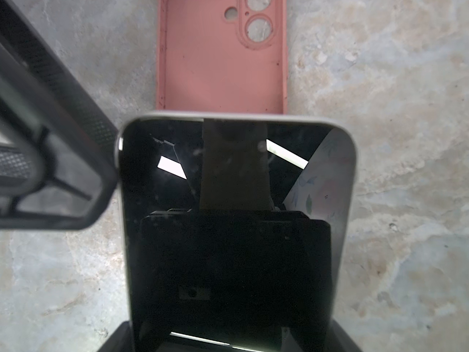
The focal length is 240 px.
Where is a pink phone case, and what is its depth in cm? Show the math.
Location: (220, 72)
Endpoints: (158, 43), (286, 45)
Size in the image = sqrt((286 - 158)^2 + (45 - 43)^2) = 128 px
Physical size ≈ 7.8 cm
Distance from the camera = focal length * physical size / size in the image = 240 * 7.8 / 128 = 14.6 cm
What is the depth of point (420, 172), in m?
0.133
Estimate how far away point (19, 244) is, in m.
0.156
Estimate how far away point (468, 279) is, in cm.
12.8
